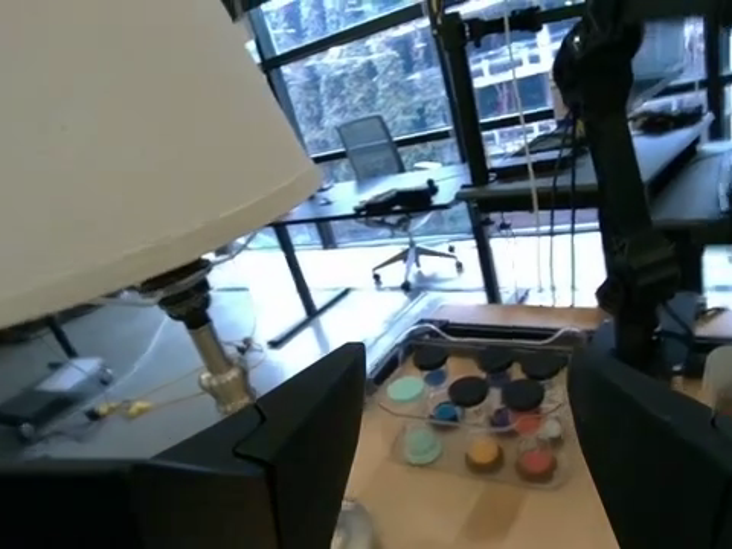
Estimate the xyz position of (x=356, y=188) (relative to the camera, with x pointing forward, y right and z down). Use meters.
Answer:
(2.912, -0.049, -0.502)

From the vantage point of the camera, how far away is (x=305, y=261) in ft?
15.28

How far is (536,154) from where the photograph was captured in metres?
1.22

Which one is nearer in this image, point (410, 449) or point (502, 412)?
point (502, 412)

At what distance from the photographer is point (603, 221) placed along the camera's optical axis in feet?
1.89

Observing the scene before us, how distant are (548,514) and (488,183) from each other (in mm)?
892

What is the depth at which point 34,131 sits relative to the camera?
0.24 meters

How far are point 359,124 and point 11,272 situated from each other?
11.615ft

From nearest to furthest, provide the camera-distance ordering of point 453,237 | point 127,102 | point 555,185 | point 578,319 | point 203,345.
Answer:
point 127,102 → point 203,345 → point 578,319 → point 555,185 → point 453,237

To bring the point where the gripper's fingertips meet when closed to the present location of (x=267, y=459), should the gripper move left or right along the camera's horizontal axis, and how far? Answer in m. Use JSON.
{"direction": "left", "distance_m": 0.034}

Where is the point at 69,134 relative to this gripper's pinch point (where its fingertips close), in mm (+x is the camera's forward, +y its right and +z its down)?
(141, -161, -86)

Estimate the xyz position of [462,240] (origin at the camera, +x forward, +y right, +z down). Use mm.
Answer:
(3600, 722, -253)

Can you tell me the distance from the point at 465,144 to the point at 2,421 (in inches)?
123.47

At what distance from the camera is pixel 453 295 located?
10.234 feet

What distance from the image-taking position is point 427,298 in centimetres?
320.6

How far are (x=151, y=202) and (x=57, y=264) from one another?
5.2 cm

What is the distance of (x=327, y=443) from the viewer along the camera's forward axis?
7.9cm

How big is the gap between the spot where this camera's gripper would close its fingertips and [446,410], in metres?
0.54

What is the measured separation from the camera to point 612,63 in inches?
20.54

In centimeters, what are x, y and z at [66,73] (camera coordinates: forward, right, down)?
(24.6, -13.9, -9.4)

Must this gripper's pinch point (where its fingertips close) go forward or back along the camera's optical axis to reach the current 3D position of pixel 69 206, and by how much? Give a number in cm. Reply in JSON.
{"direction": "forward", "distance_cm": 14.4}

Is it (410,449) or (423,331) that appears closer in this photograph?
(410,449)

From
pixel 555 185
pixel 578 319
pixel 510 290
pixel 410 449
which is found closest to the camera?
pixel 410 449

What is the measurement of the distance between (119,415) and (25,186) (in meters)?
3.02

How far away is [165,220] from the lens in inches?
10.36

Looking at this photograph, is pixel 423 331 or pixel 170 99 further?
pixel 423 331

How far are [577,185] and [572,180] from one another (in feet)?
0.05
